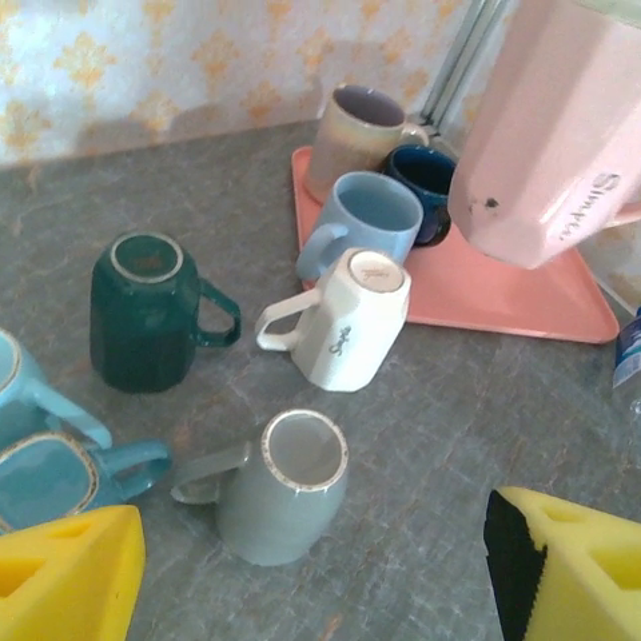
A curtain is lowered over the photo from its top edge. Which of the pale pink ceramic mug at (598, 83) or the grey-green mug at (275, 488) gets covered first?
The pale pink ceramic mug.

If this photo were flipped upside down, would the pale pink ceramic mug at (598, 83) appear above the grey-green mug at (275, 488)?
No.

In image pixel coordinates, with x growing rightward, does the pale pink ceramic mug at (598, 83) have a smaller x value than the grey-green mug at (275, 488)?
No.

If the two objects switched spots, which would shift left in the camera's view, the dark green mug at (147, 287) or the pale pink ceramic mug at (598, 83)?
The pale pink ceramic mug.

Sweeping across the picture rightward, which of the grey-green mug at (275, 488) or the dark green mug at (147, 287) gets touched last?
The grey-green mug.

